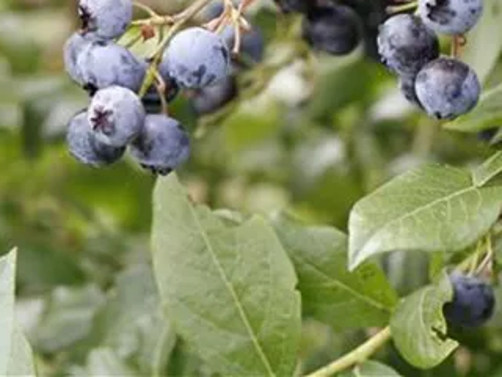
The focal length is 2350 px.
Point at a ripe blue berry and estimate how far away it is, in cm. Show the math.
Position in the image: (109, 66)
Endpoints: (77, 63), (145, 73)
Span in pixels = sqrt((145 - 77)**2 + (73 - 63)**2) = 69 px
Real span ~ 1.5 cm
Distance = focal length * real span / span in pixels = 2350 * 1.5 / 69 = 51.1 cm
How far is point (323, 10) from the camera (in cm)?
57.1
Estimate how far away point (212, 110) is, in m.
0.624
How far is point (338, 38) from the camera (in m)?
0.572
